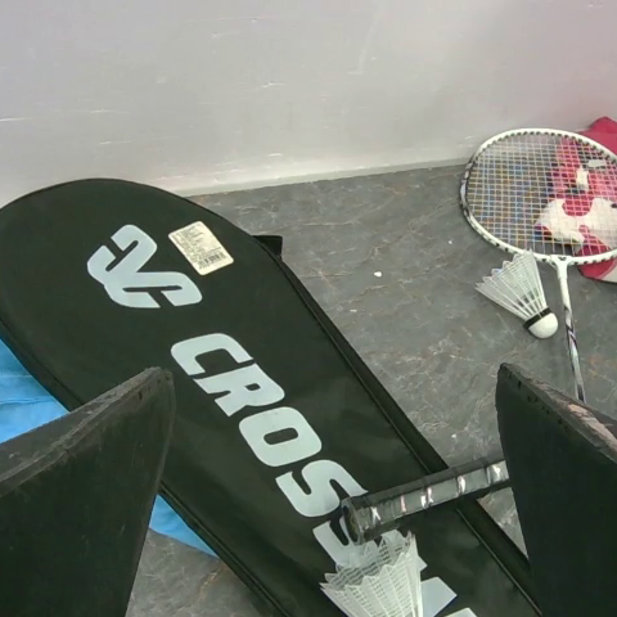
> If the racket handle at [431, 495] were pushed directly away from the centre of the photo, which way would it move in the image, right or left?
right
> A person stands in front of the camera, facing it. Which of their hands, left or right, is farther from the bag at [211, 336]?
left
